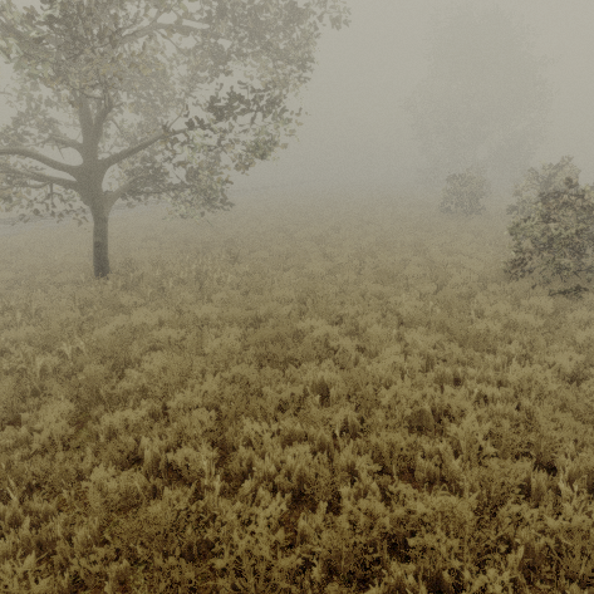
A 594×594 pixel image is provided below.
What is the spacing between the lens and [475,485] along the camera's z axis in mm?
4508

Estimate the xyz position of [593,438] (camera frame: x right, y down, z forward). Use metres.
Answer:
(3.86, 1.83, 5.08)

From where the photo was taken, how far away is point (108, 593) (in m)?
4.03

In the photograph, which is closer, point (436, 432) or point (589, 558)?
point (589, 558)

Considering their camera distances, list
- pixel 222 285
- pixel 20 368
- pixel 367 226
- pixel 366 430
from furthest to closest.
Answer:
1. pixel 367 226
2. pixel 222 285
3. pixel 20 368
4. pixel 366 430

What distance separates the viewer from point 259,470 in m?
5.18

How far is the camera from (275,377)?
7180 millimetres

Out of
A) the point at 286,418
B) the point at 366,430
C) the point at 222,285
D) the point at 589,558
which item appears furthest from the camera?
the point at 222,285

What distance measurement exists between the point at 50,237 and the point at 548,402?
22393 mm

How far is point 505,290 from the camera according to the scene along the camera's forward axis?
10.2 metres

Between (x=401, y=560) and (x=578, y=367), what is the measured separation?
4.99 meters

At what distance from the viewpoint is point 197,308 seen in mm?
10035

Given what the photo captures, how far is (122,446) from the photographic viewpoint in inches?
219

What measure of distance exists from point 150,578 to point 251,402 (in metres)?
2.23

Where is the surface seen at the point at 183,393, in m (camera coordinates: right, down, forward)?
(-1.81, 1.54, 7.03)

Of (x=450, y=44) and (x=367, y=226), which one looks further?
(x=450, y=44)

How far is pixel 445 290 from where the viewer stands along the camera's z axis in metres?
10.3

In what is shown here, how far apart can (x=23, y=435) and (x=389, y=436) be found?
493cm

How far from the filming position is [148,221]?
25477mm

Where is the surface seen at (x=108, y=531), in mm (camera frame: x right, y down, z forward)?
(-1987, 2484, 4852)

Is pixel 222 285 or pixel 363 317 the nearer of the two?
pixel 363 317
